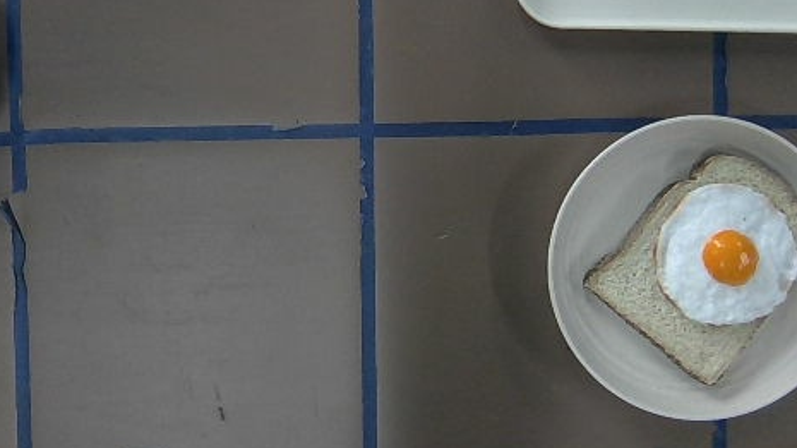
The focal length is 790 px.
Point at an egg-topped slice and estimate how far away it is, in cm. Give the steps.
Location: (729, 256)
Edges: (677, 207), (777, 307)
Span in the image = √((777 - 677)² + (307 - 207)²) = 141 px
Physical span ≈ 9.1 cm
Depth = focal length × physical span / span in the image = 790 × 9.1 / 141 = 51.0 cm
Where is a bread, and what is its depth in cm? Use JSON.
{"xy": [621, 278], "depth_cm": 52.2}
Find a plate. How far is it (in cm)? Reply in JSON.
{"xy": [652, 157], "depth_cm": 52.8}
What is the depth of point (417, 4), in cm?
53.9
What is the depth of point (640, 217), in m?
0.54
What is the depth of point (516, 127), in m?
0.54
